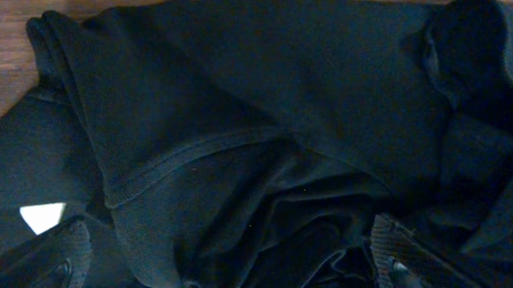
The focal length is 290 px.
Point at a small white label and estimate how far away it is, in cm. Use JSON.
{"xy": [44, 218], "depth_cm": 16.7}
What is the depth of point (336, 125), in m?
0.149
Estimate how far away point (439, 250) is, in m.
0.067
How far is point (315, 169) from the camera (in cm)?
15.2
